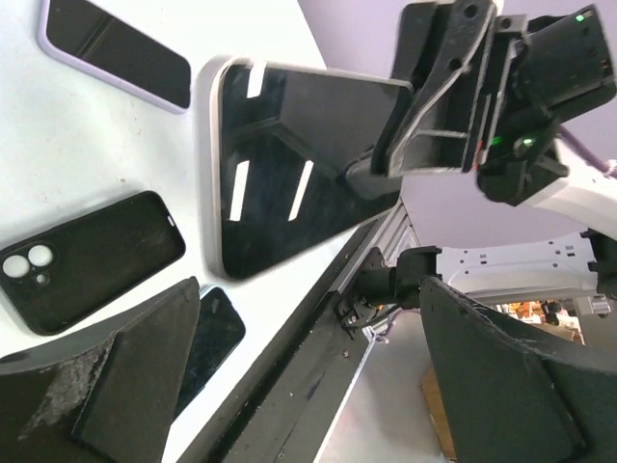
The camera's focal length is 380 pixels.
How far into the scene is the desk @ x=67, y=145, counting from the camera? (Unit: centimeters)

That's 33.0 cm.

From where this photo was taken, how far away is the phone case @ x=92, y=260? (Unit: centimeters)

Depth: 31.9 cm.

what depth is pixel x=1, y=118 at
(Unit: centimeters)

About 29.5 cm from the camera.

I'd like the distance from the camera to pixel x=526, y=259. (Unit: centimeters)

The depth is 49.9 cm.

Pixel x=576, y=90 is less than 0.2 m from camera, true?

No

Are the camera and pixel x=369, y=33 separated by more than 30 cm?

Yes

